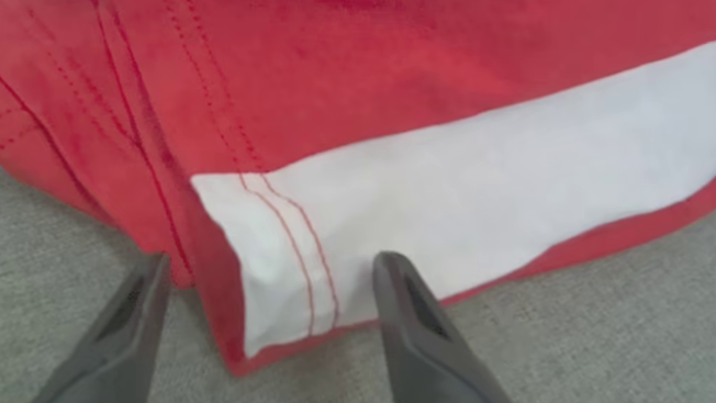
The distance between the lens and point (211,227) is 9.9 cm.
From the lens, point (132,54) is about 11.0 cm away.
Point (705,81) appears at a camera distance of 15.6 cm.
